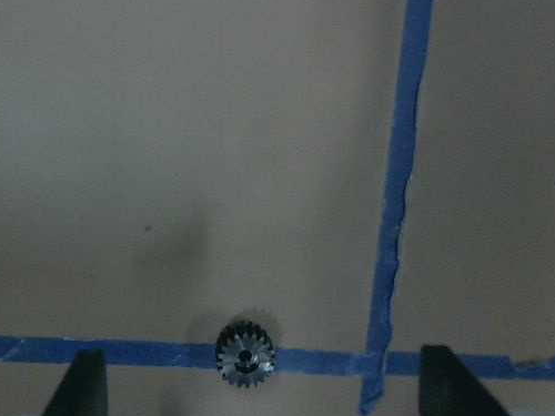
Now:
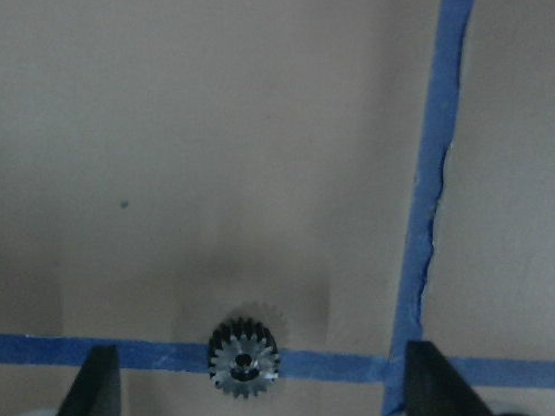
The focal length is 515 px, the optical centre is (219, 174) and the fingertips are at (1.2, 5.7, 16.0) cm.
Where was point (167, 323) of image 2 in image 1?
[182, 326]
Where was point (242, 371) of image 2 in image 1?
[244, 365]
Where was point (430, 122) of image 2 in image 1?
[393, 160]
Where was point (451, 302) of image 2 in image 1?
[415, 307]
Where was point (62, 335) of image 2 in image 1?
[95, 338]
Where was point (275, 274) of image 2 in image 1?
[271, 285]
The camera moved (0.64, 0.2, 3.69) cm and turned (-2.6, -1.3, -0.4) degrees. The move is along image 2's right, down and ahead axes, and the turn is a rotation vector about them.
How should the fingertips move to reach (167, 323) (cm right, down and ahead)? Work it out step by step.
Same point in image 1: (182, 326)
Lens distortion: small
Corrected for the turn = (182, 326) rotated by (2.6, 1.3, 0.4) degrees = (193, 301)
Parallax in x = 193 - 167 = 26 px
Pixels from centre = 193 - 219 = -26 px
Depth = (focal length * move right - pixels from centre * move ahead) / parallax = (515 * 0.64 - (-26) * 3.69) / 26 = (329.6 - (-95.94)) / 26 = 425.54 / 26 = 16.4 cm
Right of the camera = (x - centre x) * depth / focal length = (167 - 219) * 16.4 / 515 = -1.7 cm
Down from the camera = (y - centre y) * depth / focal length = (323 - 174) * 16.4 / 515 = 4.7 cm
From the fingertips = (right, down, depth) - fingertips = (-1.7, 4.7, 16.4) - (1.2, 5.7, 16.0) = (-2.9, -1.0, 0.4) cm
Would closing now pinch that exact spot? maybe
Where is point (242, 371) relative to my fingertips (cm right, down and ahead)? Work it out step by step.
Same point in image 1: (244, 365)
Lens distortion: small
Corrected for the turn = (244, 365) rotated by (2.6, 1.3, 0.4) degrees = (254, 339)
Parallax in y = 339 - 371 = -32 px
Pixels from centre = 339 - 174 = 165 px
Depth = (focal length * move down - pixels from centre * move ahead) / parallax = (515 * 0.2 - 165 * 3.69) / (-32) = (103 - 608.85) / (-32) = -505.85 / (-32) = 15.8 cm
Right of the camera = (x - centre x) * depth / focal length = (242 - 219) * 15.8 / 515 = 0.7 cm
Down from the camera = (y - centre y) * depth / focal length = (371 - 174) * 15.8 / 515 = 6.0 cm
From the fingertips = (right, down, depth) - fingertips = (0.7, 6.0, 15.8) - (1.2, 5.7, 16.0) = (-0.5, 0.3, -0.2) cm
Would closing now pinch that exact spot? yes
